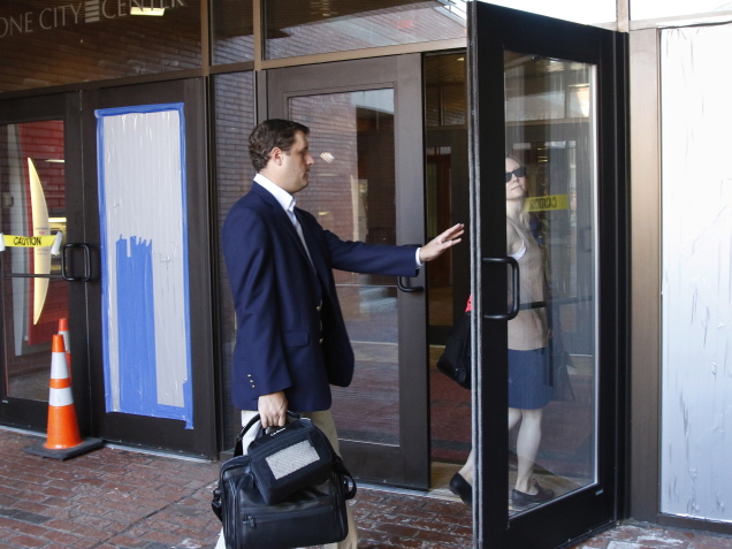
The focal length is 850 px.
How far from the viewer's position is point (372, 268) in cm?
372

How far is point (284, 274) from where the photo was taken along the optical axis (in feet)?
10.2

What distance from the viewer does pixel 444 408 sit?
642 centimetres

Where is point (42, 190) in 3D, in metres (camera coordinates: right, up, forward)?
(-2.18, 0.57, 5.67)

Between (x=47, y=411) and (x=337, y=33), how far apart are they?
312 centimetres

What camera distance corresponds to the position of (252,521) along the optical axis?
2855mm

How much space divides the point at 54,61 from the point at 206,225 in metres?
1.72

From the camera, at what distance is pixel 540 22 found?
3.54 meters

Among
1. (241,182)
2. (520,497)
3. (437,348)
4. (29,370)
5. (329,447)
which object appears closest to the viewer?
(329,447)

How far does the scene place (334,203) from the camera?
4.56 meters

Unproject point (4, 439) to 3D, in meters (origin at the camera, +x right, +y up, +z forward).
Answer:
(-2.42, -1.10, 5.66)

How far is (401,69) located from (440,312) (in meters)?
5.19

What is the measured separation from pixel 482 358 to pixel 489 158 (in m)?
0.79

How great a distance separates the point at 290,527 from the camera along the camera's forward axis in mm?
2884

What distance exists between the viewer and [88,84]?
535 cm

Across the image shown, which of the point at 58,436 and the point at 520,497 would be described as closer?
the point at 520,497

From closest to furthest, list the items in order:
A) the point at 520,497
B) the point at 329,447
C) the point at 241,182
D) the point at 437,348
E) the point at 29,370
the point at 329,447 < the point at 520,497 < the point at 241,182 < the point at 29,370 < the point at 437,348

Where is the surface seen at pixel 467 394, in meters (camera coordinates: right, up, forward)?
(0.82, -0.97, 6.88)

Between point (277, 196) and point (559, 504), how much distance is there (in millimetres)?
1814

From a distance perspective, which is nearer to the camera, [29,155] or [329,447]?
[329,447]

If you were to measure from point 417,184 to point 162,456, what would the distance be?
235 cm

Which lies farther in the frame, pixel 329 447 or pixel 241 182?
pixel 241 182

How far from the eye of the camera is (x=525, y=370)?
372 cm
